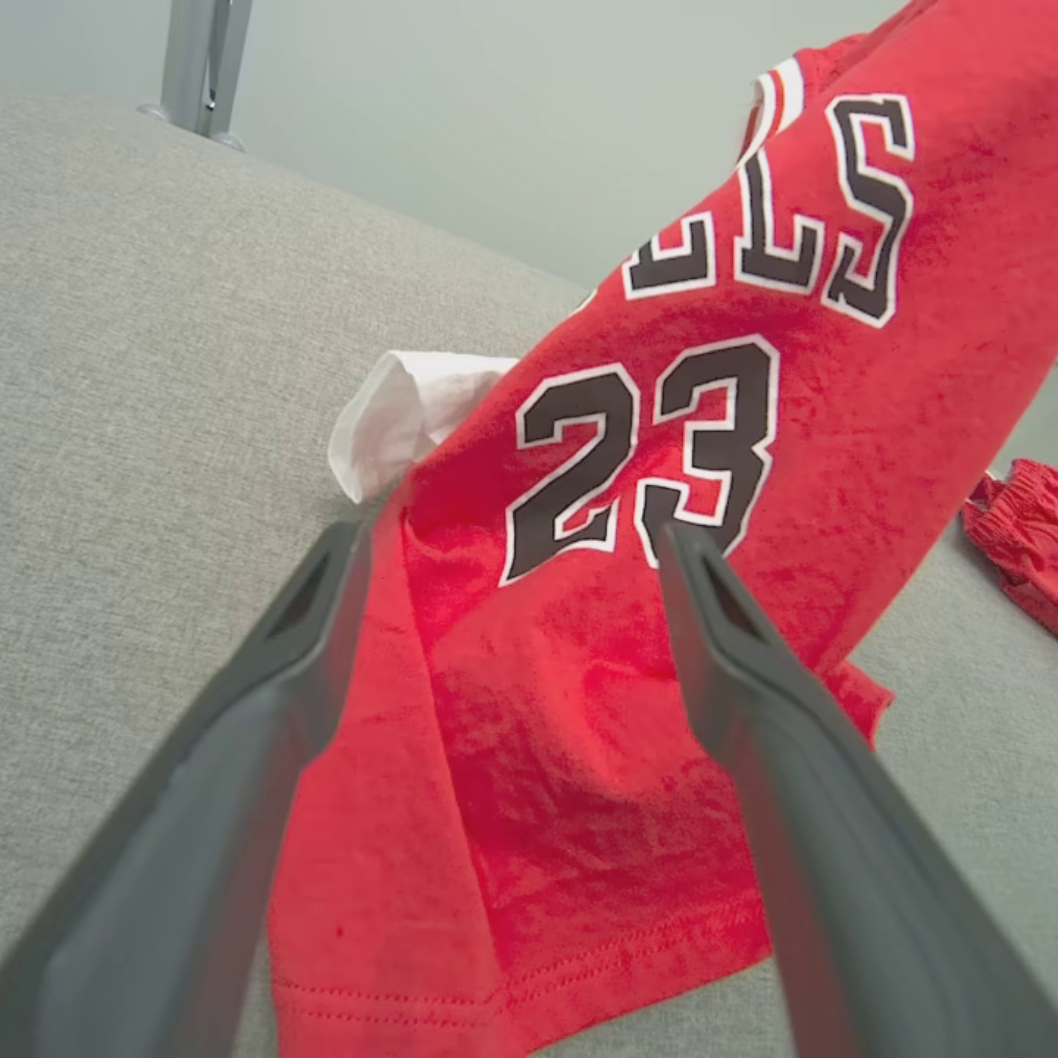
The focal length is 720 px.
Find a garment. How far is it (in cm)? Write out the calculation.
Pixel: (775, 394)
Endpoints: (505, 375), (893, 594)
Size in the image = √((893 − 505)² + (594 − 375)²) = 446 px
Physical size ≈ 12.5 cm
Depth = focal length × physical size ÷ size in the image = 720 × 12.5 ÷ 446 = 20.2 cm
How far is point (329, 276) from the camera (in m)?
0.354
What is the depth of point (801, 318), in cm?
20.5
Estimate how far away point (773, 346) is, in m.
0.209
